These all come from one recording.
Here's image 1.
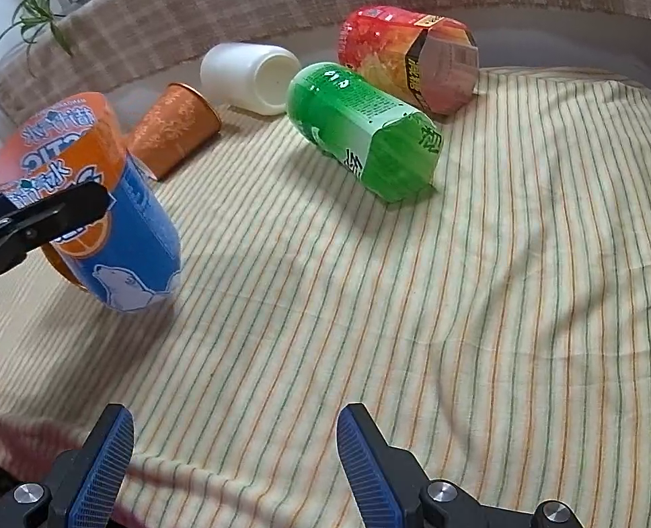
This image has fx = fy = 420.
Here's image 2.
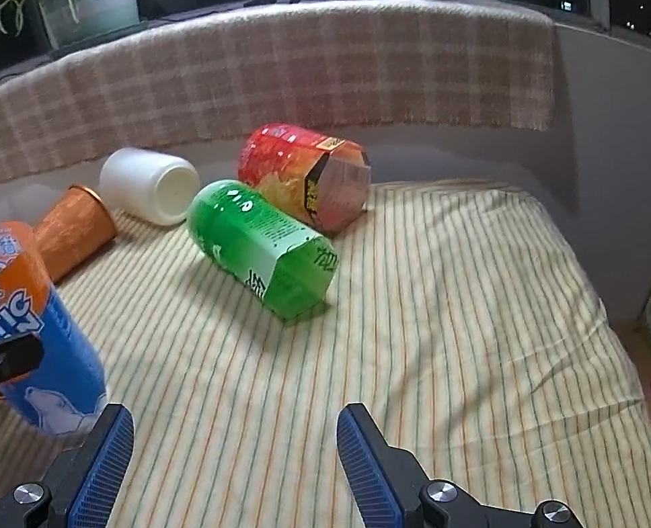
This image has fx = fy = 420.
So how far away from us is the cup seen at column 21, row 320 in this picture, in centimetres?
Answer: roughly 15.2 cm
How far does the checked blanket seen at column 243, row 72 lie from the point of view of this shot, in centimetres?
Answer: roughly 37.8 cm
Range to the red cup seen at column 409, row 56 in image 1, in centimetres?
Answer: roughly 27.1 cm
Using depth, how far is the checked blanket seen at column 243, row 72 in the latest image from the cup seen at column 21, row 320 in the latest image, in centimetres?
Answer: roughly 32.1 cm
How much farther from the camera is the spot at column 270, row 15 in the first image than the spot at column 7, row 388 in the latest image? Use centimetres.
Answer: 21.4 cm
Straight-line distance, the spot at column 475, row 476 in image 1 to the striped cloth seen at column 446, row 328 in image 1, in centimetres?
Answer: roughly 7.2 cm
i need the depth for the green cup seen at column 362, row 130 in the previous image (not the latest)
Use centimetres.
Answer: roughly 23.1 cm
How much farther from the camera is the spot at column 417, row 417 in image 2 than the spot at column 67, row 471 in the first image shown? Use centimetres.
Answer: 14.3 cm
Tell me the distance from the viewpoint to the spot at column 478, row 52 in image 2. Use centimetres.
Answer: roughly 36.2 cm
